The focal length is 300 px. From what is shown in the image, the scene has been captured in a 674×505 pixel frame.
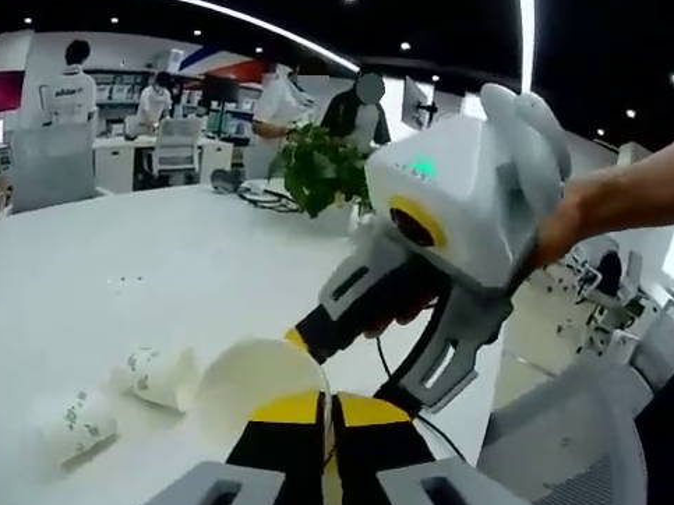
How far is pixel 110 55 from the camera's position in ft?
9.376

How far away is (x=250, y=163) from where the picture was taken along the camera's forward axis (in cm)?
145.7

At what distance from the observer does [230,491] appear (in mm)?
47

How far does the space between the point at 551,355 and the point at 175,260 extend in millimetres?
2657

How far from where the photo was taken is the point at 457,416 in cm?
34.0

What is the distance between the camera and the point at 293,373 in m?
0.128

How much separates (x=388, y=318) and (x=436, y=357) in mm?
59

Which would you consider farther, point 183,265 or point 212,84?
point 212,84

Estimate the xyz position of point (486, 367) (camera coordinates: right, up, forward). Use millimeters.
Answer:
(267, -203, 448)

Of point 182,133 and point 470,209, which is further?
point 182,133

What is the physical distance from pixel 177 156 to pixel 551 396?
3241mm

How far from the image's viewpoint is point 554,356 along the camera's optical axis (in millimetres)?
1853

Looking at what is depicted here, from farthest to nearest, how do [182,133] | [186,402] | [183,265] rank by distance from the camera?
[182,133] > [183,265] > [186,402]

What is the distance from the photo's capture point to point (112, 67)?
299.6 centimetres

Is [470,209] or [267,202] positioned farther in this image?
[267,202]

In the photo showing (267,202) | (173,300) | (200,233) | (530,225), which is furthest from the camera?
(267,202)

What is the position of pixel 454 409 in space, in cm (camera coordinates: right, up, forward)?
(16.8, -22.1, 35.1)

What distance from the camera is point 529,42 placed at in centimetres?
216.8

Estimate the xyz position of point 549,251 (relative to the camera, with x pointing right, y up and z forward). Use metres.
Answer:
(0.117, 0.001, 0.132)

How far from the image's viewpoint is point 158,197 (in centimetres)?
89.0

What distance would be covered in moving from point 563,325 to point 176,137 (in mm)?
4481

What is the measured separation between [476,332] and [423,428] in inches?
10.52

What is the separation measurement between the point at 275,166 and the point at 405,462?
0.828 m
